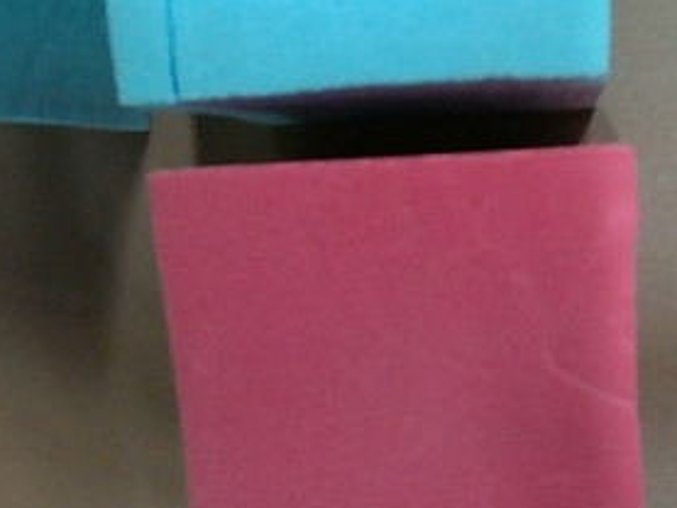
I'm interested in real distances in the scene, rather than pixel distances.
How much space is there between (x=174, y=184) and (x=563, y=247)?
0.156ft

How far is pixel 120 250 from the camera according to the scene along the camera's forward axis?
0.603 feet

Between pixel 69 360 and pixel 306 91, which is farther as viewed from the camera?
pixel 69 360

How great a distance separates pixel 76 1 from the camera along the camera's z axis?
142mm

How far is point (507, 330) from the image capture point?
113 millimetres

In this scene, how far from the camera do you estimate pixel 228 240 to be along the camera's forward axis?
0.119m

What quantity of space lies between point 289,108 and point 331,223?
2.3cm

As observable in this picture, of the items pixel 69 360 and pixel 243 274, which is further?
pixel 69 360

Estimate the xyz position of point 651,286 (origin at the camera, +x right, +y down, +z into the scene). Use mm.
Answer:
(55, 6, 160)

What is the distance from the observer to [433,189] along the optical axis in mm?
112

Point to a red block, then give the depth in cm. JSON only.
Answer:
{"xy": [394, 384], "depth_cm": 11.7}

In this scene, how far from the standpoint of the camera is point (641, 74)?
0.517 ft

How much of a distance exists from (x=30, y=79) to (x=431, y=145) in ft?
0.215

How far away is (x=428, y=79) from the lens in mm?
108

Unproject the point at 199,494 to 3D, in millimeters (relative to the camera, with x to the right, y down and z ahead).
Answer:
(-18, 32, 125)

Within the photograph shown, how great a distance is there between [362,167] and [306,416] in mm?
32

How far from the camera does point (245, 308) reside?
12.0 centimetres
